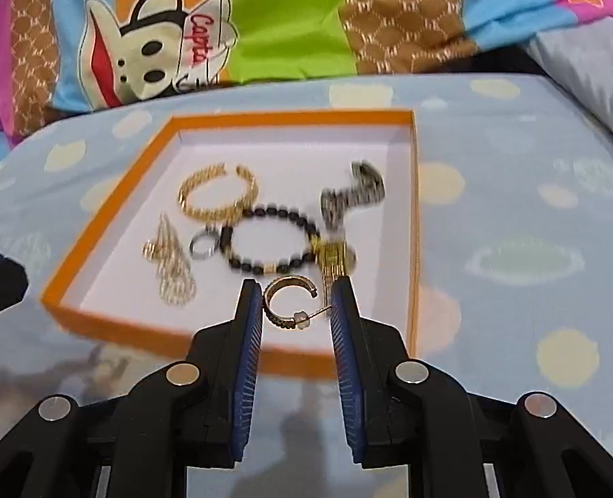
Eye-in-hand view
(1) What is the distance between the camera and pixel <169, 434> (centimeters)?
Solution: approx. 6.4 cm
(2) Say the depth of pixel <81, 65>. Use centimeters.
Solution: approx. 44.9 cm
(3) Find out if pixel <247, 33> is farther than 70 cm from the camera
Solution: no
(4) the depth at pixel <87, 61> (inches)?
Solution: approx. 17.6 in
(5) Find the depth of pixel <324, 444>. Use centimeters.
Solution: approx. 17.8 cm
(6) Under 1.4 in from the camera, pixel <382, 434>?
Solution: no
